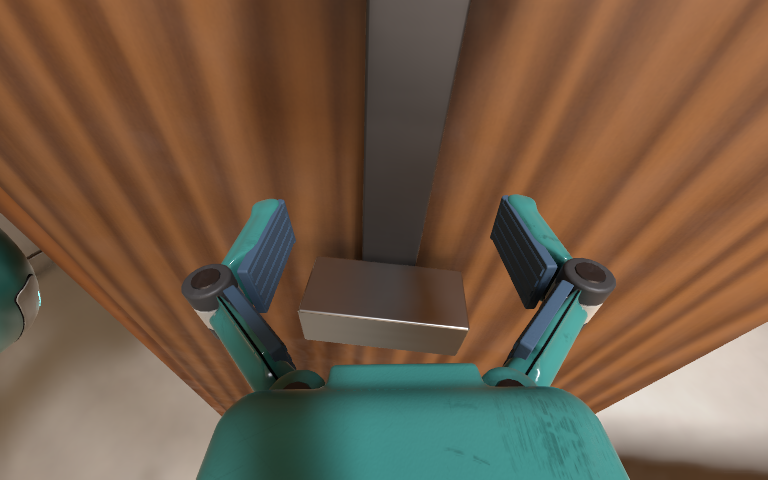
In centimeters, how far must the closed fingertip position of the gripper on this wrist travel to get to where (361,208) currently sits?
8.6

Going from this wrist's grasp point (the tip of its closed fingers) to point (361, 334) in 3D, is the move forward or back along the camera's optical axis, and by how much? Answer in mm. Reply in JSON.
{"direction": "forward", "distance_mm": 69}

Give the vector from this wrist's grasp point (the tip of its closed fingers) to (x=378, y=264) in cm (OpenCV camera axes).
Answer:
(-0.8, 3.0, 8.9)

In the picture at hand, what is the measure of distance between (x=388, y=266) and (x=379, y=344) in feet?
0.191

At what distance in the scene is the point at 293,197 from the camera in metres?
0.217

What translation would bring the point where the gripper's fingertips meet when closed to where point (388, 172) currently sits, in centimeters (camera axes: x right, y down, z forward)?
(-0.1, -3.1, 3.9)

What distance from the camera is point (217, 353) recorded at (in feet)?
1.402

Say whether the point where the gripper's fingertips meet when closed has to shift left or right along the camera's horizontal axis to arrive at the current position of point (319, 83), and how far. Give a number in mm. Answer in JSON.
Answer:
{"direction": "left", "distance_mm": 40}

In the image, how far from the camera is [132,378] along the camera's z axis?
38.19 inches

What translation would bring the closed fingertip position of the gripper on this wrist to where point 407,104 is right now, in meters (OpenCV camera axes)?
(0.008, -0.059, 0.011)

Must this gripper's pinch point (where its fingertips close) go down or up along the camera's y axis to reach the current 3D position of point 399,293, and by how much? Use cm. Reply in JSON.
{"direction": "down", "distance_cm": 4.9}

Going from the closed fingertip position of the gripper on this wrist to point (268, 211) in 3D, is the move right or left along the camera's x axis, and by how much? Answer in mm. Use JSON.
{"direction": "left", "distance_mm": 52}

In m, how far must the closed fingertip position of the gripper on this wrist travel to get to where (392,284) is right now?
0.088

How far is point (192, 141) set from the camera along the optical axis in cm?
19.2

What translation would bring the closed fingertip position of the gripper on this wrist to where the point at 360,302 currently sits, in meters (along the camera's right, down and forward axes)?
(-0.020, 0.054, 0.063)

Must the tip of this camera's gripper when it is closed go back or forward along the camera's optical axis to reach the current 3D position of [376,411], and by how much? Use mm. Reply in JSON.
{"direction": "back", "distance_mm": 85}

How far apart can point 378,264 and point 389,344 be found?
0.197 ft

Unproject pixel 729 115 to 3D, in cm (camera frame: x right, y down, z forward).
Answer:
(18.5, -6.7, 15.4)

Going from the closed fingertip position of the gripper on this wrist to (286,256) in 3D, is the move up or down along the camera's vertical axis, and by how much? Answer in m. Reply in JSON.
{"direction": "down", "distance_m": 0.018}

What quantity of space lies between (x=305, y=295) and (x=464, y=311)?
11.1cm
